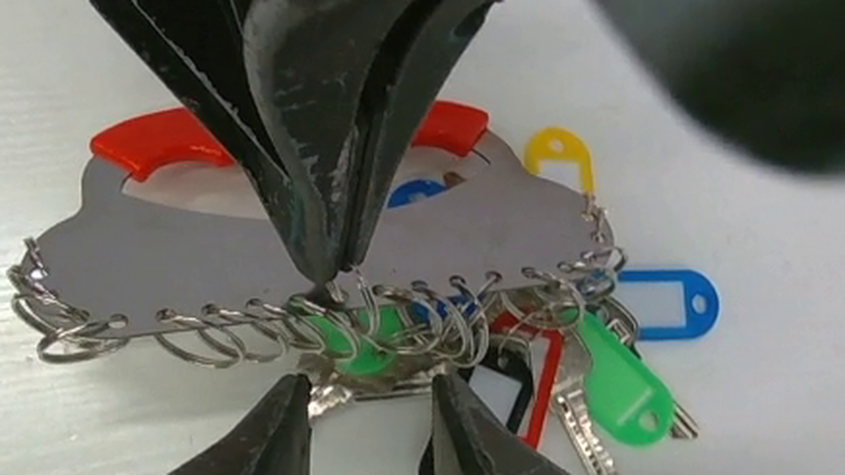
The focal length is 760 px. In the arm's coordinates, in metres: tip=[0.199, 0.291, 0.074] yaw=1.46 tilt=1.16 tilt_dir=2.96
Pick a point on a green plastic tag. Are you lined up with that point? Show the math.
Green plastic tag: at (628, 400)
Spot straight below the gripper: (332, 423)
Error right in the picture ~ 0.088 m
Error up in the picture ~ 0.008 m
Picture right, in the arm's axes = (cos(yaw), sin(yaw)) = (cos(1.46), sin(1.46)) = (0.111, 0.994)
Picture up, in the arm's axes = (-sin(yaw), cos(yaw)) = (-0.994, 0.111)
Move = error right * picture right + error up * picture up = 0.088 * (0.111, 0.994) + 0.008 * (-0.994, 0.111) = (0.002, 0.088) m
New position = tip + move = (0.199, 0.291) + (0.002, 0.088) = (0.201, 0.379) m
Distance to move = sqrt(0.002**2 + 0.088**2) = 0.088 m
Lined up (within 0.02 m)? 0.088 >= 0.02, so no
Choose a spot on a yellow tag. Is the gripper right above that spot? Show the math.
Yellow tag: at (557, 154)
Spot straight below the gripper: (332, 423)
Error right in the picture ~ 0.071 m
Error up in the picture ~ 0.087 m
Picture right, in the arm's axes = (cos(yaw), sin(yaw)) = (cos(1.46), sin(1.46)) = (0.111, 0.994)
Picture up, in the arm's axes = (-sin(yaw), cos(yaw)) = (-0.994, 0.111)
Move = error right * picture right + error up * picture up = 0.071 * (0.111, 0.994) + 0.087 * (-0.994, 0.111) = (-0.079, 0.080) m
New position = tip + move = (0.199, 0.291) + (-0.079, 0.080) = (0.120, 0.371) m
Distance to move = sqrt((-0.079)**2 + 0.080**2) = 0.112 m
Lined up (within 0.02 m)? 0.112 >= 0.02, so no
